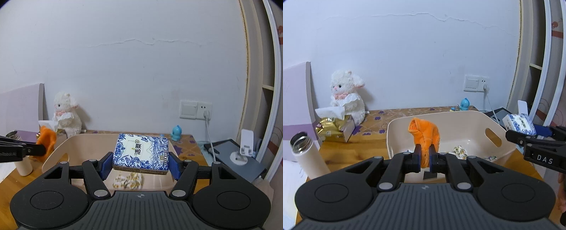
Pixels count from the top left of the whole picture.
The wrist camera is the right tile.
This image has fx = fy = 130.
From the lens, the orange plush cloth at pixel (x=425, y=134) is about 0.150 meters away.
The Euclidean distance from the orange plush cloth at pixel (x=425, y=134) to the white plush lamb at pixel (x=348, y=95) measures 0.443 meters.
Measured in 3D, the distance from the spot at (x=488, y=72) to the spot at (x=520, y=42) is 0.357 meters.
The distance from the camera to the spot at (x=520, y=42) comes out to 0.612 meters.
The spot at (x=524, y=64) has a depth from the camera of 0.680 meters.
